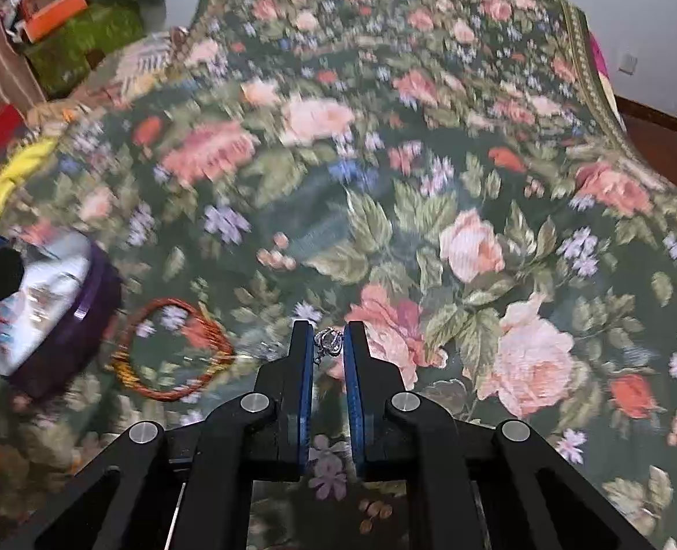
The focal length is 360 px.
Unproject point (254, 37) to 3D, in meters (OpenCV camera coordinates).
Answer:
(-0.125, -0.359, 0.447)

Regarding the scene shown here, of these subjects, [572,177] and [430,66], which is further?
[430,66]

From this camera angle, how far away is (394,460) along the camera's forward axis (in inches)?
2.76

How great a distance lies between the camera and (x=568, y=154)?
21.0 cm

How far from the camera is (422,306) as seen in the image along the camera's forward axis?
0.556 ft

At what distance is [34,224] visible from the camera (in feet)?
0.706

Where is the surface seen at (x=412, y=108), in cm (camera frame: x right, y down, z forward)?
(6.0, -13.1, 25.9)

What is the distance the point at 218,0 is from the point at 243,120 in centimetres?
45.8

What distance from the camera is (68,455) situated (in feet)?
0.429

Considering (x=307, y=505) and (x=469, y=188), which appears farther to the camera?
(x=469, y=188)

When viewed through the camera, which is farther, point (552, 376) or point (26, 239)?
point (26, 239)

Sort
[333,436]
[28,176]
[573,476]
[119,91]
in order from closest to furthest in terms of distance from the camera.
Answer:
[573,476] < [333,436] < [28,176] < [119,91]

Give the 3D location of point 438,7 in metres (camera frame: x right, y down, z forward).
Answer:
(0.172, -0.432, 0.450)

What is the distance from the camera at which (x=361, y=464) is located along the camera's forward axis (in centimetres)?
7.1

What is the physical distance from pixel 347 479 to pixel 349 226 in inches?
4.75

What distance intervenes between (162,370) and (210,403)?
3.2 cm

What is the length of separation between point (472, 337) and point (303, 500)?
0.101 metres

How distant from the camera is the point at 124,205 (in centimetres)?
21.9

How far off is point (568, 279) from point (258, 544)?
0.177 meters

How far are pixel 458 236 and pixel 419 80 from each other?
225 millimetres

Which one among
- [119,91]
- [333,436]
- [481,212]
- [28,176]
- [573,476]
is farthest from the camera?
[119,91]

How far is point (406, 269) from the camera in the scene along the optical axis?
17.5 centimetres

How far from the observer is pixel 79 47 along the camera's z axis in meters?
0.929
